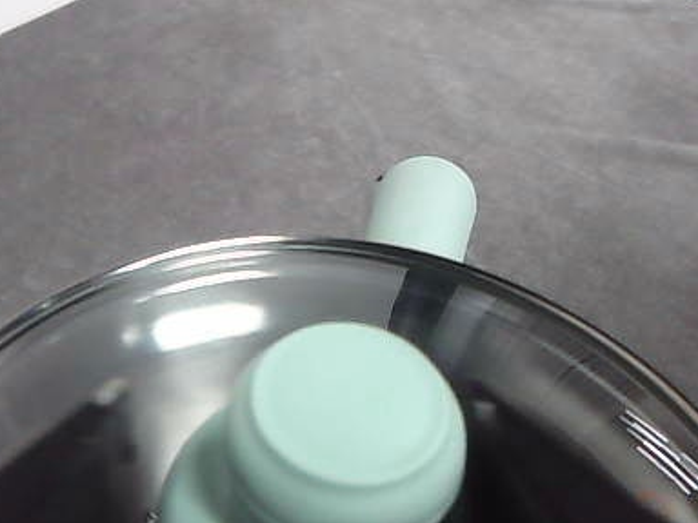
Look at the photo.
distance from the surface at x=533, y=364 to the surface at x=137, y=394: 8 cm
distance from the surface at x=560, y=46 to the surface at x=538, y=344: 49 cm
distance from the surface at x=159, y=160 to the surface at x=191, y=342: 31 cm
